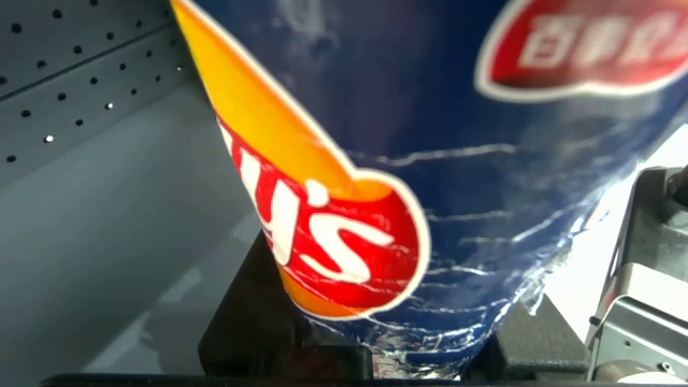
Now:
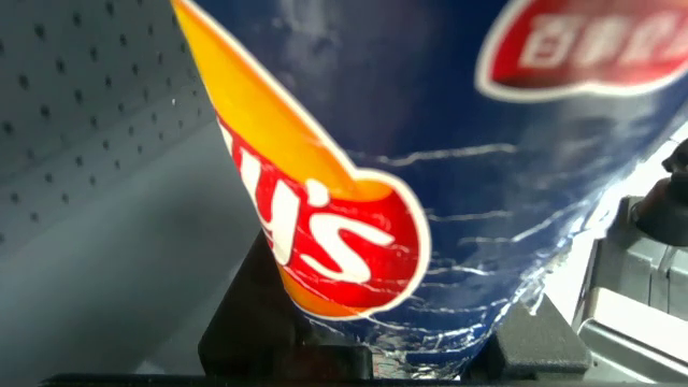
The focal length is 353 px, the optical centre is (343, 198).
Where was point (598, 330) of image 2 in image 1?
[631, 307]
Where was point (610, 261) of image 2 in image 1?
[644, 237]
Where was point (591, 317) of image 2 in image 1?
[624, 294]
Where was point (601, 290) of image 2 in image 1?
[635, 266]
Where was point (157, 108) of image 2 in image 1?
[156, 44]
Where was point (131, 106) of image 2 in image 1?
[127, 38]
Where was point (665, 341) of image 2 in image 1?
out of view
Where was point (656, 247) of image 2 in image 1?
out of view
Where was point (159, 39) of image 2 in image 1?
out of view
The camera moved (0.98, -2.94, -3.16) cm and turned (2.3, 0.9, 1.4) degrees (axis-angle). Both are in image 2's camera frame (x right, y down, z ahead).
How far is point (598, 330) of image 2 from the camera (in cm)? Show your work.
Same point in image 1: (631, 307)
Lens distortion: small
Corrected for the turn = (631, 307) rotated by (-2.3, -0.9, -1.4) degrees = (628, 314)
Parallax in x = 628 - 598 = 30 px
Pixels from centre = 628 - 343 = 285 px
Depth = (focal length · move right - pixels from centre · move ahead) / parallax = (353 · 0.98 - 285 · (-3.16)) / 30 = (345.94 - (-900.6)) / 30 = 1246.54 / 30 = 41.6 cm
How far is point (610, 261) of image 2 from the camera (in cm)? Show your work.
Same point in image 1: (644, 237)
Lens distortion: small
Corrected for the turn = (644, 237) rotated by (-2.3, -0.9, -1.4) degrees = (637, 244)
Parallax in x = 637 - 610 = 27 px
Pixels from centre = 637 - 343 = 294 px
Depth = (focal length · move right - pixels from centre · move ahead) / parallax = (353 · 0.98 - 294 · (-3.16)) / 27 = (345.94 - (-929.04)) / 27 = 1274.98 / 27 = 47.2 cm
